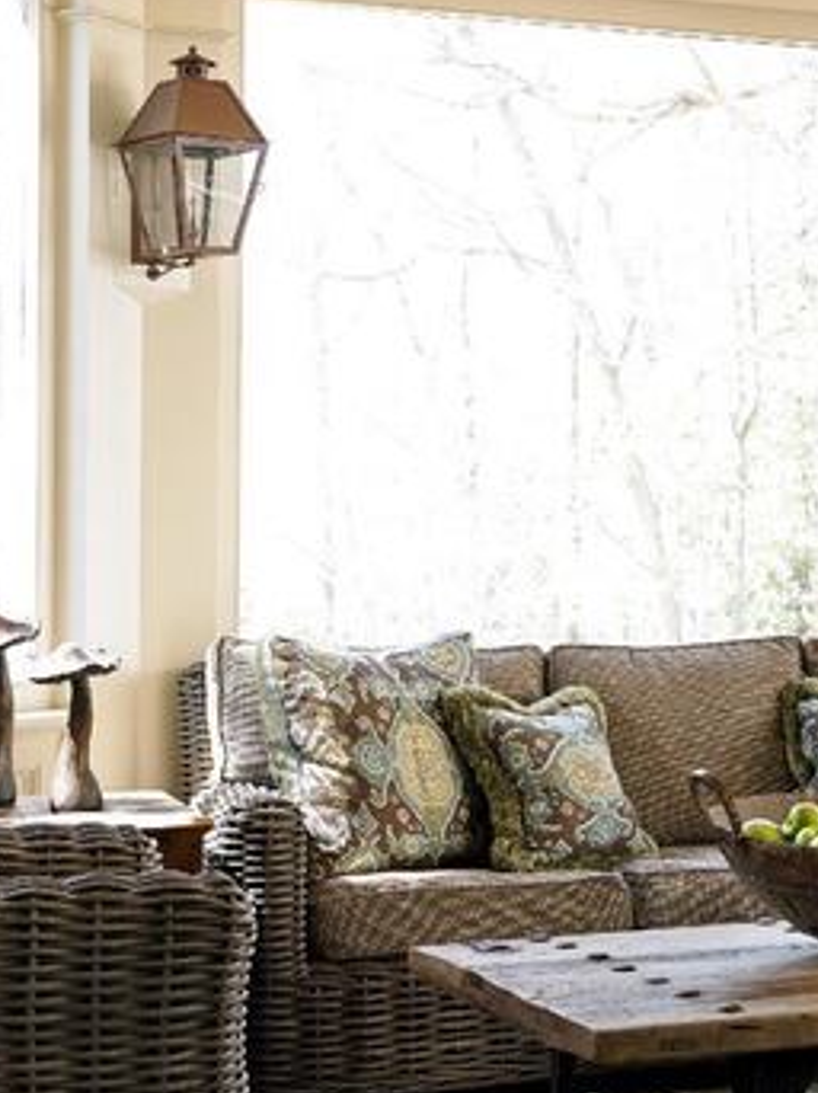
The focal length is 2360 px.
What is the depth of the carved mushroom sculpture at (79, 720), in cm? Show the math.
Opposite edges: (76, 643), (57, 812)
True size: about 33.2 cm
Size in the image = sqrt((76 - 57)^2 + (812 - 643)^2) = 170 px
Distance from the camera = focal length * true size / size in the image = 2360 * 33.2 / 170 = 460.9 cm
